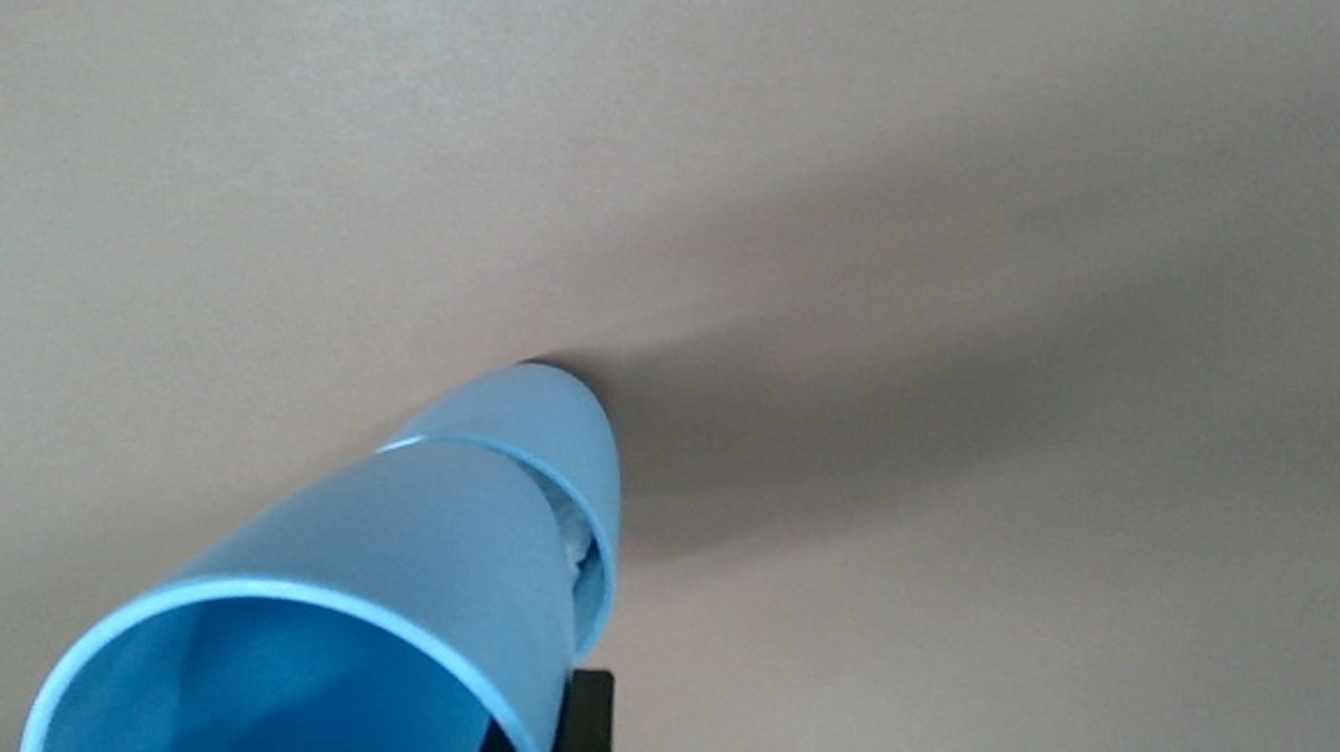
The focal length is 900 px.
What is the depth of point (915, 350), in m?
0.309
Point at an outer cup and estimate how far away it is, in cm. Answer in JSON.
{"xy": [341, 649], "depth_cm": 20.5}
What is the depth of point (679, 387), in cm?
32.1
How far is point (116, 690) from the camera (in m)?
0.150
